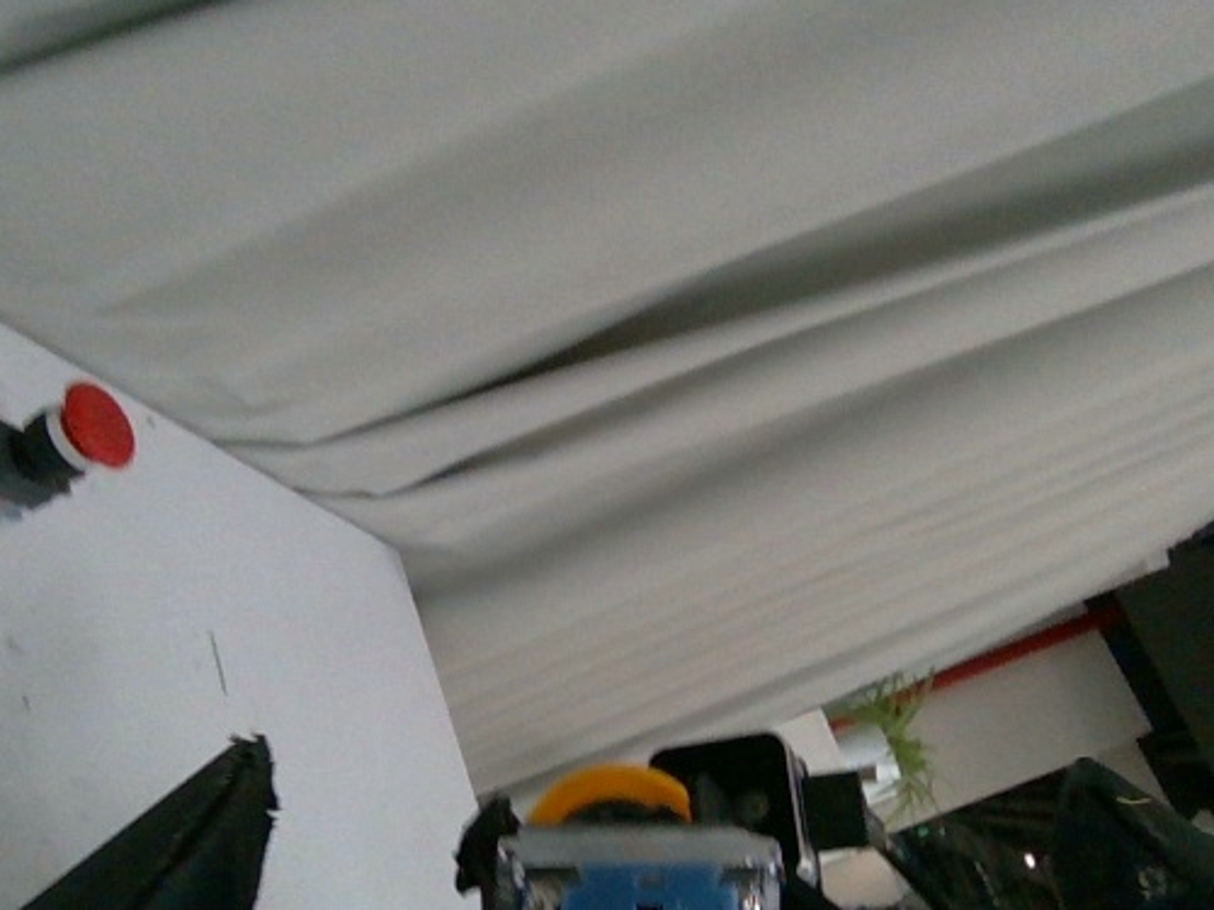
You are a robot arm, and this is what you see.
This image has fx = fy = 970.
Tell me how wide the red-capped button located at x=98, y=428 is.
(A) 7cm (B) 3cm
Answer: (B)
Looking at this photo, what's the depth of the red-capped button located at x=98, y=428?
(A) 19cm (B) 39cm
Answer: (B)
